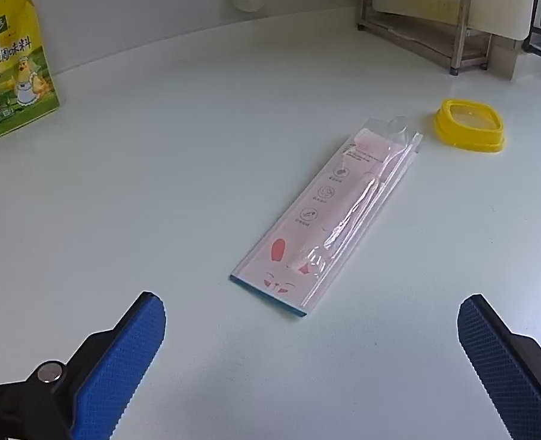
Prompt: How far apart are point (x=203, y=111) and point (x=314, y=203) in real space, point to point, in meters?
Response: roughly 0.183 meters

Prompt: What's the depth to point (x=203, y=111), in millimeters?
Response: roughly 365 millimeters

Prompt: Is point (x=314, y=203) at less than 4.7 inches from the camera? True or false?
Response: false

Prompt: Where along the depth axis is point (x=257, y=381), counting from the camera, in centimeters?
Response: roughly 17.2 centimeters

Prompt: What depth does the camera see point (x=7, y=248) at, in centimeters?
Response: roughly 24.5 centimeters

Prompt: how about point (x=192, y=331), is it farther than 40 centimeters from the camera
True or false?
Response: false

